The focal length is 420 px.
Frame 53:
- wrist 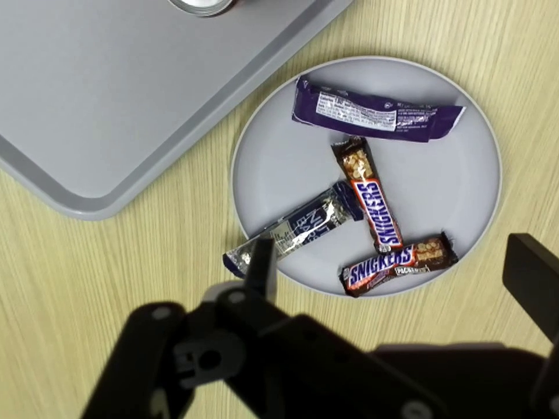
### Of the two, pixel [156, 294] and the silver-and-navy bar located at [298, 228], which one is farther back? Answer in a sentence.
The more distant is pixel [156, 294].

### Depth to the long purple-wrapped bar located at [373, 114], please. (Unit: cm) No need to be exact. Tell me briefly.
Roughly 37 centimeters.

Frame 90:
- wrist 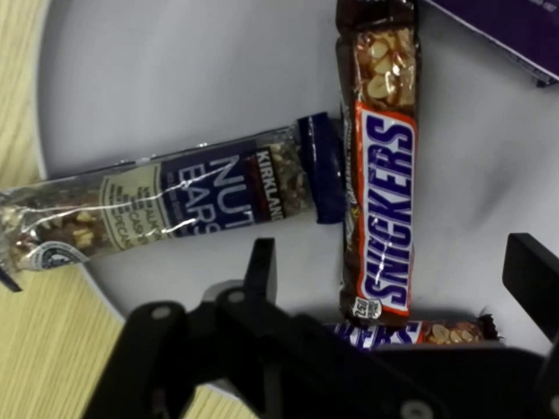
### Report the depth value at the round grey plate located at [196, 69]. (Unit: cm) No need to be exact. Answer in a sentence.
Its depth is about 18 centimeters.

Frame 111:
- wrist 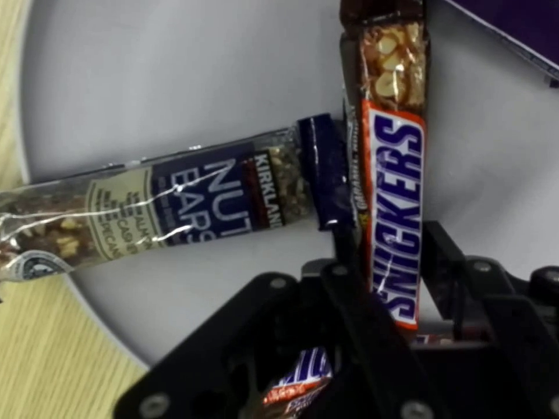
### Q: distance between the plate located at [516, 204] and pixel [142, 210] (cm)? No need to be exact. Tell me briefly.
15 centimeters

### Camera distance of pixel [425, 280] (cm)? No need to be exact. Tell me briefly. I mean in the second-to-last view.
Estimated at 20 centimeters.

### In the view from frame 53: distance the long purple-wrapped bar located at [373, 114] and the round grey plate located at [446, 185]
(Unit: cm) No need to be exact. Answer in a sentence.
That's roughly 11 centimeters.

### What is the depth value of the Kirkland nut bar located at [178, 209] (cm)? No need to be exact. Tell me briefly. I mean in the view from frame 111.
16 centimeters, roughly.

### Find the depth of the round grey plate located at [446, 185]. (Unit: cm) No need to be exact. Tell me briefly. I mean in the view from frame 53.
About 41 centimeters.

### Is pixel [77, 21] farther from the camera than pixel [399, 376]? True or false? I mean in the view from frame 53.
true

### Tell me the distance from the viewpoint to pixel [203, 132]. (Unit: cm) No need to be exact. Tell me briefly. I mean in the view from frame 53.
40 centimeters or so.

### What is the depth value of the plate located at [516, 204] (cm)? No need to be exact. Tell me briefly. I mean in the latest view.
About 17 centimeters.

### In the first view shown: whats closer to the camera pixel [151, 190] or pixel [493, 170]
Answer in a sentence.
It looks like pixel [493, 170] is nearer.

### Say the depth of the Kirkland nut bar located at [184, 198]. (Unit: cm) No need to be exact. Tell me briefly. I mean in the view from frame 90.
17 centimeters, roughly.

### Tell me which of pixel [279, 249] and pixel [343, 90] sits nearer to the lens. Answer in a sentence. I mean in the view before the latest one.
The nearer one is pixel [343, 90].

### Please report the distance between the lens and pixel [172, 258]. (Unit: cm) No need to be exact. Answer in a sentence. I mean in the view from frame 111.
I'd say 19 centimeters.

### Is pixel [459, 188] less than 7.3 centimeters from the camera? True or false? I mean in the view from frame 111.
false

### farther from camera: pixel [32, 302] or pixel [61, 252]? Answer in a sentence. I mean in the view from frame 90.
Pixel [32, 302] lies farther out.

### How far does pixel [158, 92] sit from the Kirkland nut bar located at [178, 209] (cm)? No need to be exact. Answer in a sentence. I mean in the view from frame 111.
That's roughly 5 centimeters.

